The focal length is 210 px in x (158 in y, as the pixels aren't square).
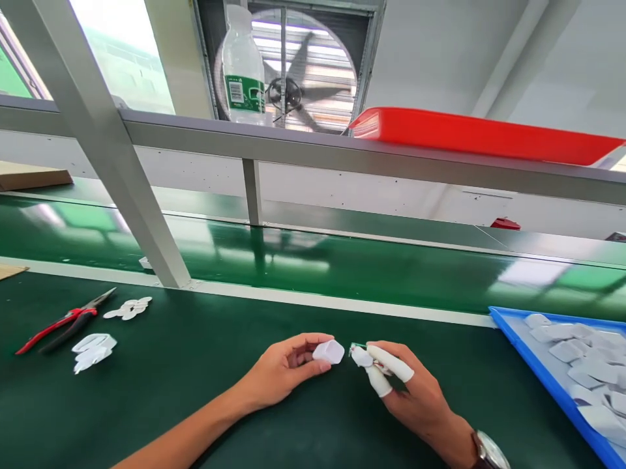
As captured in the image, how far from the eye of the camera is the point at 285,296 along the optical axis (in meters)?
0.503

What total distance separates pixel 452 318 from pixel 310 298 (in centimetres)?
33.7

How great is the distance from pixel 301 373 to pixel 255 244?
0.761m

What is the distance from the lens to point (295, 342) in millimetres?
315

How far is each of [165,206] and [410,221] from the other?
119.2cm

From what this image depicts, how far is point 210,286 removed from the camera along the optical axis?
541mm

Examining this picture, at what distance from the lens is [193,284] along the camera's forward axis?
0.551 metres

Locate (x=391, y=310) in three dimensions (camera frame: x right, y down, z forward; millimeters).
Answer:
(173, 221, 432)

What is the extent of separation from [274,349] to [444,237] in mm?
1231

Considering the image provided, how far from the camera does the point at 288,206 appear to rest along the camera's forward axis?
154.9 cm

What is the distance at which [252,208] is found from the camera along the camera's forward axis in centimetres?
84.8

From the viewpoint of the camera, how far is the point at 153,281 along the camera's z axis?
22.09 inches

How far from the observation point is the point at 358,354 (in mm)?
281

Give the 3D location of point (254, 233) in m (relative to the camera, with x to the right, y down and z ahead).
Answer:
(-0.253, -0.006, 0.945)

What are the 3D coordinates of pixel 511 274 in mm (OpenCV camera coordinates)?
(2971, 794, 2725)

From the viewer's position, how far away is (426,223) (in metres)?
1.137
